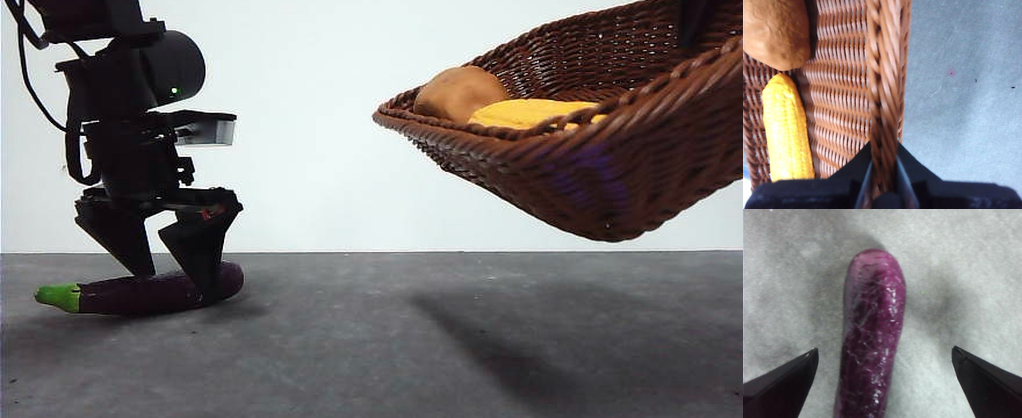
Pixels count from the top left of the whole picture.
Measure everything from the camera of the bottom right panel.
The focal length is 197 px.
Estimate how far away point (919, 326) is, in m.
0.154
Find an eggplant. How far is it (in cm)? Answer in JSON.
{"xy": [871, 340], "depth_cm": 12.1}
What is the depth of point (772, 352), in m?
0.161
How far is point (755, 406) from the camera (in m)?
0.076
